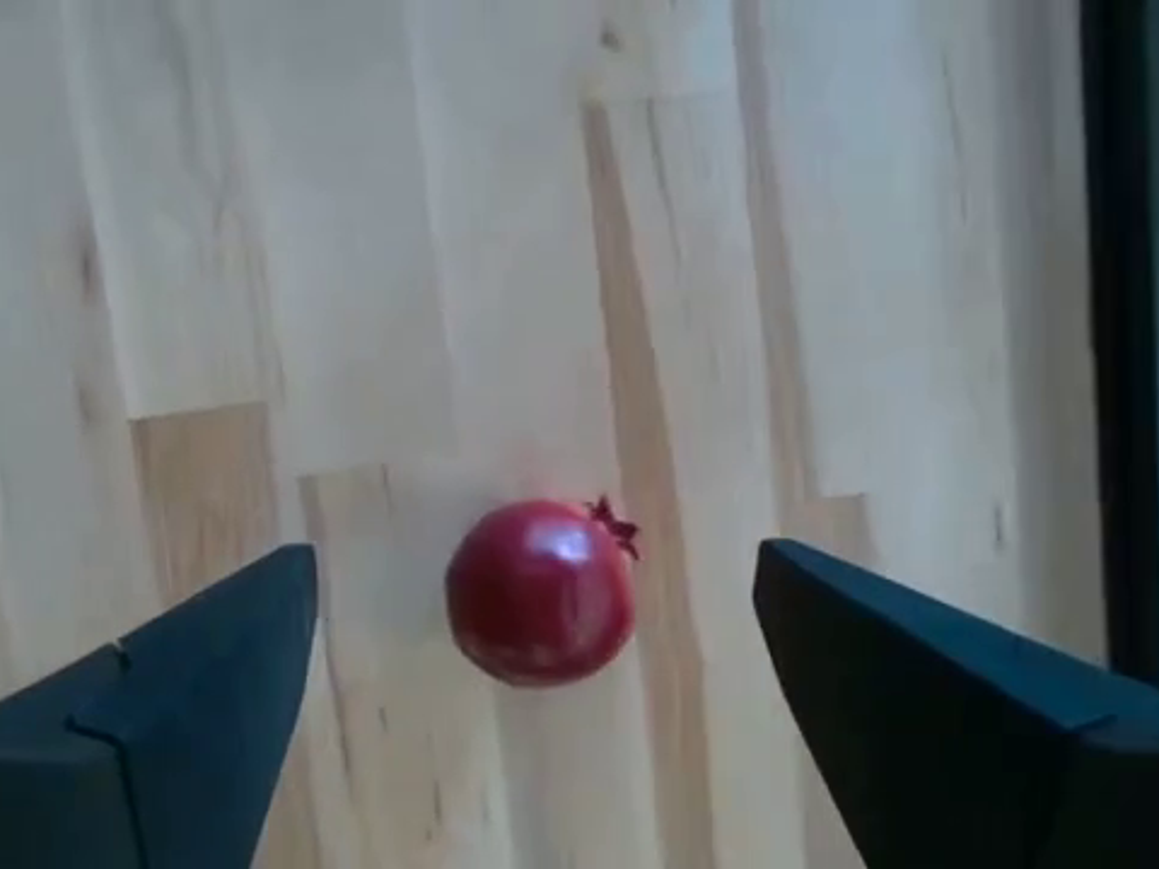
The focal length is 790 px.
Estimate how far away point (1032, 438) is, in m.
0.228
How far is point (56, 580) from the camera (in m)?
0.220
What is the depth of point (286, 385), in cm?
21.7
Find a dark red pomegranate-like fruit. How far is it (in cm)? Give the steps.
Pixel: (539, 582)
Edge pixels: (447, 592), (631, 592)
Size in pixels = 631 - 447 = 184 px
Physical size ~ 4.7 cm
Depth = focal length * physical size / size in pixels = 790 * 4.7 / 184 = 20.2 cm
